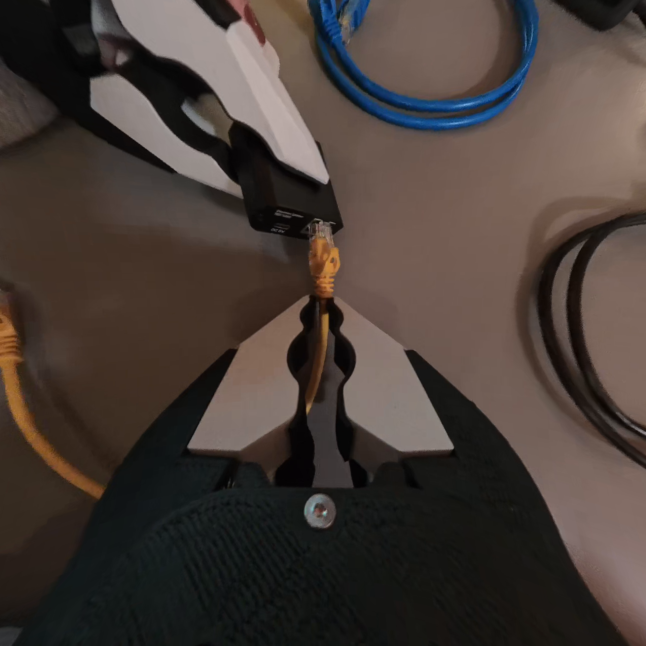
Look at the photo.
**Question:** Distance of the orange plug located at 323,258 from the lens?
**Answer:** ~5.4 inches

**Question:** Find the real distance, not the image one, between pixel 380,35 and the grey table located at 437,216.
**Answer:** ~5.5 inches

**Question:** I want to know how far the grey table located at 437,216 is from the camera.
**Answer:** ~6.7 inches

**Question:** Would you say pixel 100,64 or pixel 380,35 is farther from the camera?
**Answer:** pixel 380,35

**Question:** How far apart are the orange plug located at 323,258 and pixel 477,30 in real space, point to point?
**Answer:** ~8.6 inches

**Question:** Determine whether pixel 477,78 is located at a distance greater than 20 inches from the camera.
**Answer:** nope

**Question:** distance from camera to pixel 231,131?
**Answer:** ~5.1 inches

